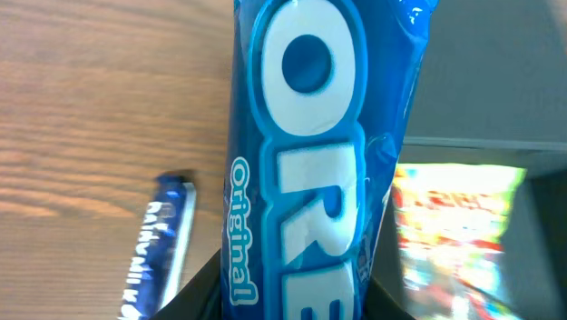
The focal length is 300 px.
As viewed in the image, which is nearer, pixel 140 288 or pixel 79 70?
pixel 140 288

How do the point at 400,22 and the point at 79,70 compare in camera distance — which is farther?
the point at 79,70

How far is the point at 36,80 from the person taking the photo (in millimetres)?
273

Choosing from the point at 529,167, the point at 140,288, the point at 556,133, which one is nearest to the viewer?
the point at 140,288

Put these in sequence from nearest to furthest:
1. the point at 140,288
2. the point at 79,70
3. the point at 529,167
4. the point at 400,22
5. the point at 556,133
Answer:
the point at 400,22, the point at 140,288, the point at 556,133, the point at 529,167, the point at 79,70

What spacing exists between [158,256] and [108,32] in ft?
0.771

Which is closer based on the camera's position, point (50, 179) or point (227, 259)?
point (227, 259)

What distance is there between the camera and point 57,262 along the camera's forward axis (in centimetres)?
23.0

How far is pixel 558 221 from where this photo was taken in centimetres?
27.4

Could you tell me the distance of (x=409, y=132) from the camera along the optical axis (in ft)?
0.708

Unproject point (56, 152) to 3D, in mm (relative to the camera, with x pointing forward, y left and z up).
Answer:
(255, 199, 7)

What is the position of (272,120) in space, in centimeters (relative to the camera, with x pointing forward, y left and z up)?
(6.4, 0.2, 0.9)

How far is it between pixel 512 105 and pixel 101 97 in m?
0.361

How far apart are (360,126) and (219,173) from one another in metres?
0.221

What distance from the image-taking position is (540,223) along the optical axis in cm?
29.1

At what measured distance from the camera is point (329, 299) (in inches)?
2.46

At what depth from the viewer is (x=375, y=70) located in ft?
0.207

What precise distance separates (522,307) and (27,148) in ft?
1.522

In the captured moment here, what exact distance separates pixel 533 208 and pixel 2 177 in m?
0.494

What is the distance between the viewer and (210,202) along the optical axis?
0.856ft

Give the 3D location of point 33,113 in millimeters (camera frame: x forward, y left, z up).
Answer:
(263, 226, 42)

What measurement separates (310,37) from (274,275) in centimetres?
5.1

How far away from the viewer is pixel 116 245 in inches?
9.42
